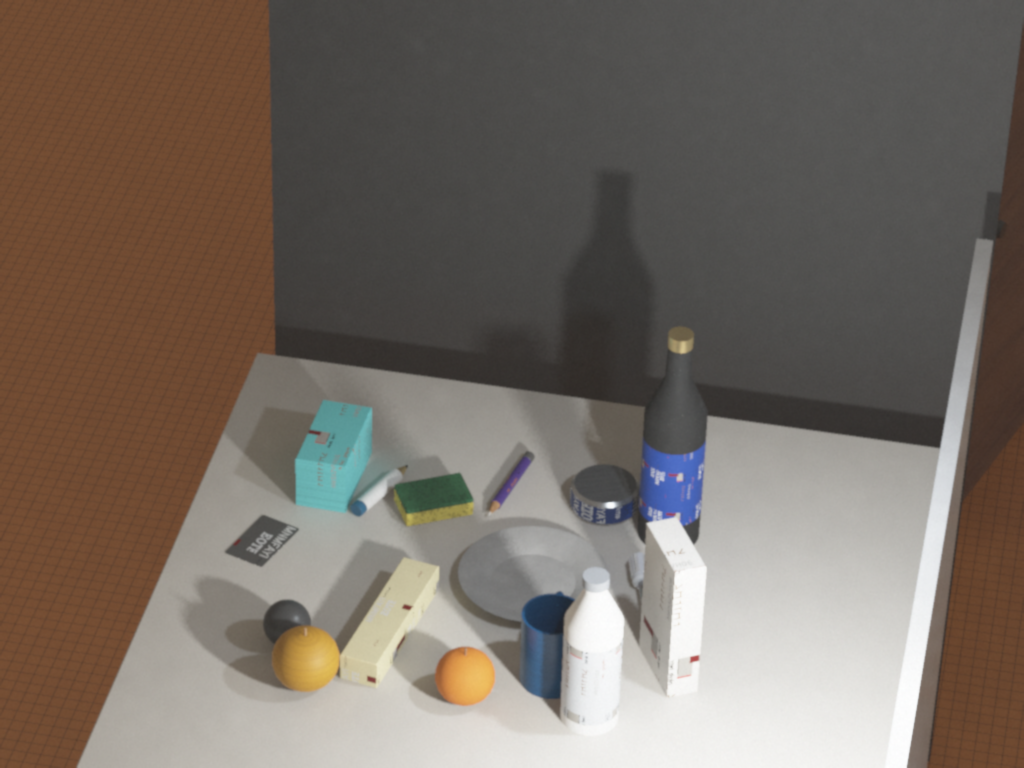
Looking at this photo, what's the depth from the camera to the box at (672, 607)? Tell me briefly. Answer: Around 4.10 m.
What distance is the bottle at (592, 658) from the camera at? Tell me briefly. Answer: 4.05 m, roughly.
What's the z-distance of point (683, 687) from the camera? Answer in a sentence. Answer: Point (683, 687) sits about 4.18 m away.
